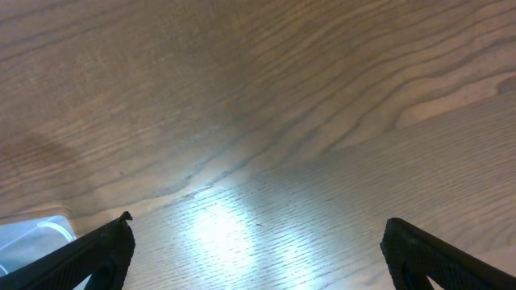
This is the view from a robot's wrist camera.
The forward distance from the fingertips along the gripper's pointing direction to the container located at (32,237) is 154 mm.
Horizontally, the container located at (32,237) is offset from the gripper to the left.
